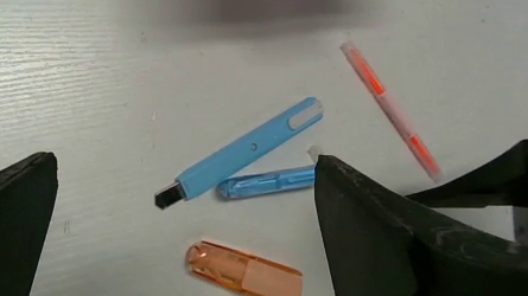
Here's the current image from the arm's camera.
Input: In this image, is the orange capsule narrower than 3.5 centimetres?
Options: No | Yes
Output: Yes
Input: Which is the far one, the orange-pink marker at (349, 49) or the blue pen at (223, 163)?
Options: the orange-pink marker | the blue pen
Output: the orange-pink marker
